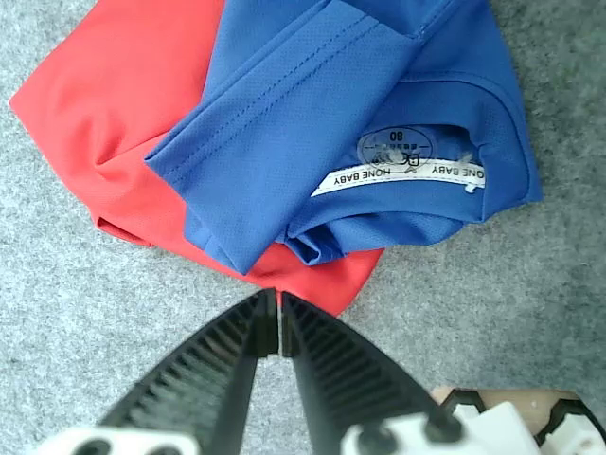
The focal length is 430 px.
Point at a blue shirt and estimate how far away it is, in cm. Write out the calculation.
Position in the image: (312, 114)
Edges: (152, 152), (518, 89)
Size in the image = √((518 − 152)² + (152 − 89)²) = 371 px
Actual size ≈ 16.3 cm
Depth = focal length × actual size ÷ size in the image = 430 × 16.3 ÷ 371 = 18.9 cm
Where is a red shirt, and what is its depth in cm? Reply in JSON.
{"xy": [105, 114], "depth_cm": 20.8}
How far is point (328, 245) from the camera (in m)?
0.212
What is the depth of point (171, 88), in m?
0.198
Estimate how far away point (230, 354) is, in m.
0.100
